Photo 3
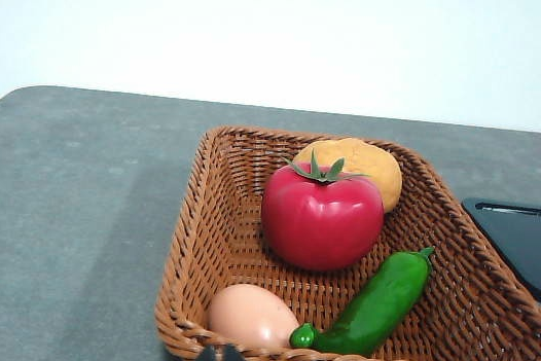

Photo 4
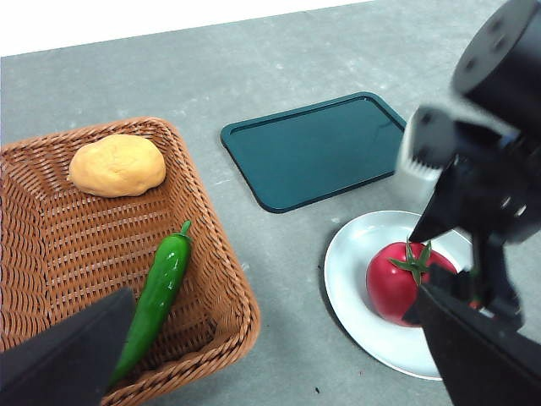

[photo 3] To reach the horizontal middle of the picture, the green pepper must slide left.
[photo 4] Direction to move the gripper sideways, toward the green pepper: left.
